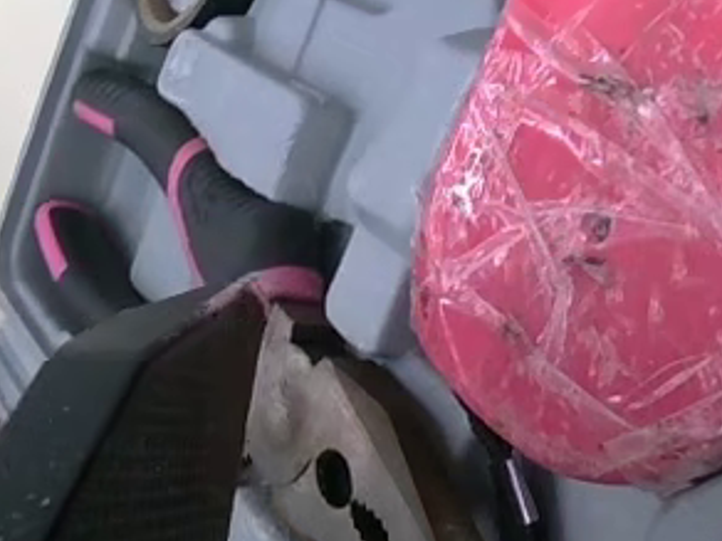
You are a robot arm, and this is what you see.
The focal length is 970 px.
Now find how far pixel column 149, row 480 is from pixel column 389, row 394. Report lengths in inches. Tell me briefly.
About 2.3 inches, straight-line.
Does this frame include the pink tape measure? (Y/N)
Y
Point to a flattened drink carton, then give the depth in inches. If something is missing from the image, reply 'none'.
none
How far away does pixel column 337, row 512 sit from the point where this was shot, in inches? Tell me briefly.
Around 5.0 inches.
